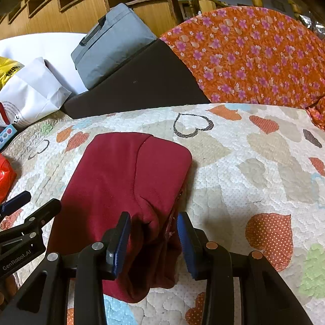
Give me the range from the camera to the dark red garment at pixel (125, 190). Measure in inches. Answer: Approximately 7.1 inches.
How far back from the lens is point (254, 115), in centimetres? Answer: Approximately 38.3 centimetres.
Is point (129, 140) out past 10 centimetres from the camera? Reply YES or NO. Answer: YES.
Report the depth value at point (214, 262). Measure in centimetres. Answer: Approximately 6.0 centimetres.
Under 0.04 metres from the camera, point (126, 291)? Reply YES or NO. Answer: NO.
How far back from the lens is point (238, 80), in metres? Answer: Approximately 0.413 metres.
